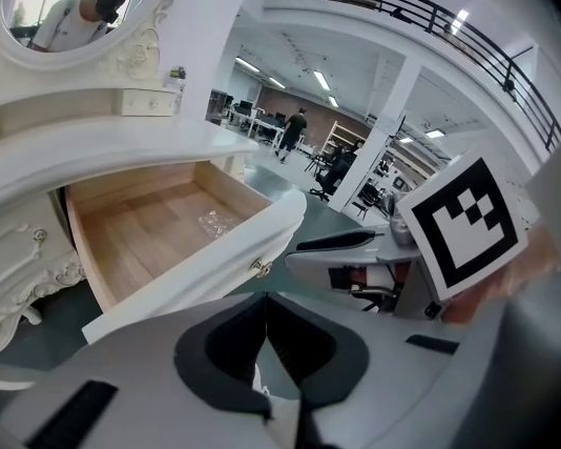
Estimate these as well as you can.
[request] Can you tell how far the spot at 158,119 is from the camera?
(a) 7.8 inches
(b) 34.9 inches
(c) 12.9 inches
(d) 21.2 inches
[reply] c
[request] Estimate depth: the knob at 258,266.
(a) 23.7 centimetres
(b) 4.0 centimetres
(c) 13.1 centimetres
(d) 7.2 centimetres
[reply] a
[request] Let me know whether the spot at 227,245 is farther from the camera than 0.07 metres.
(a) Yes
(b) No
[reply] a
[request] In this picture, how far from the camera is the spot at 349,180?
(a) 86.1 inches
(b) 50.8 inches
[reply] a
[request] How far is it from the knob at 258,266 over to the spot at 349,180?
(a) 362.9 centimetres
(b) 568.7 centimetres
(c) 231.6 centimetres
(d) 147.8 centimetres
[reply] c
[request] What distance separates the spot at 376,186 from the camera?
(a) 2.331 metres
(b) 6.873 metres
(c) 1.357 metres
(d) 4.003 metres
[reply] a
